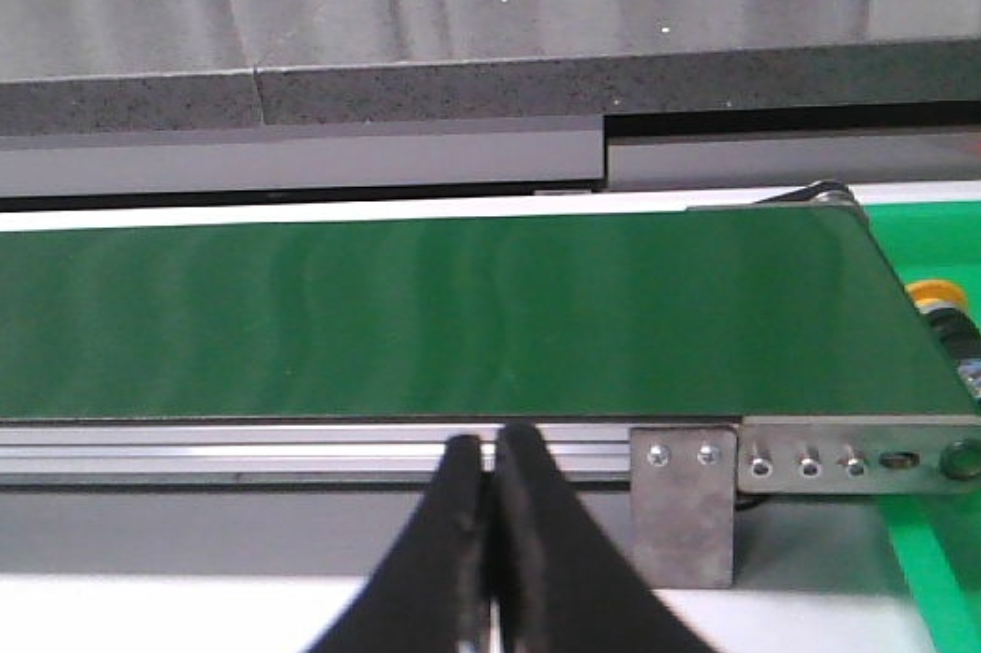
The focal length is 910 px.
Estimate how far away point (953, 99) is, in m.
0.53
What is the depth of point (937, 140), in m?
0.56
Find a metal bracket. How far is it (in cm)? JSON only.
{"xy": [683, 465], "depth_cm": 29.1}
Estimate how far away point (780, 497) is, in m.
0.30
